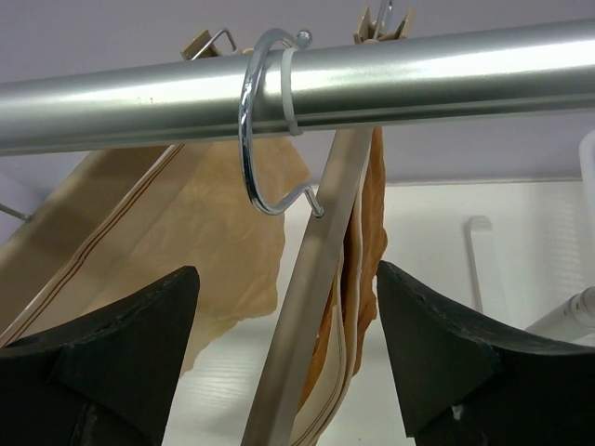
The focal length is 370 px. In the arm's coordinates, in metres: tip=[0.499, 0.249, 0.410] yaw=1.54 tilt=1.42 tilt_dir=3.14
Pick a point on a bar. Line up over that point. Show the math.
Bar: at (530, 69)
Spot straight below the gripper: (358, 389)
Error right in the image ≈ 0.070 m
Error up in the image ≈ 0.004 m
Image right, in the arm's axes = (cos(yaw), sin(yaw)) = (cos(1.54), sin(1.54)) = (0.031, 1.000)
Image up, in the arm's axes = (-sin(yaw), cos(yaw)) = (-1.000, 0.031)
Move = error right · image right + error up · image up = 0.070 · (0.031, 1.000) + 0.004 · (-1.000, 0.031) = (-0.002, 0.070) m
Goal = tip + move = (0.499, 0.249) + (-0.002, 0.070) = (0.497, 0.319) m
Length of the move = √((-0.002)² + 0.070²) = 0.070 m
Lined up before moving (within 0.02 m)? 0.070 ≥ 0.02, so no
